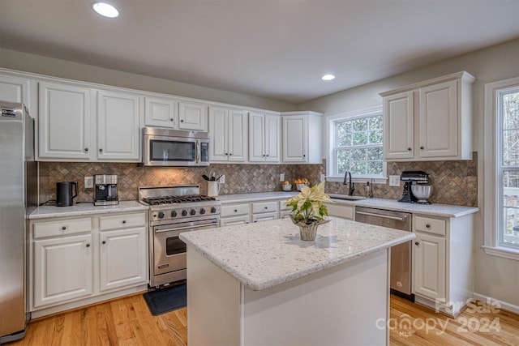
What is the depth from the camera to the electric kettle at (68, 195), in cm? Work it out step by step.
Opposite edges: (67, 181), (67, 206)
True size parallel to the image plane ≈ 24.6 cm
Size in pixels = 206 - 181 = 25 px
Focal length ≈ 260 px
Depth = focal length × true size / size in pixels = 260 × 24.6 / 25 = 255.8 cm
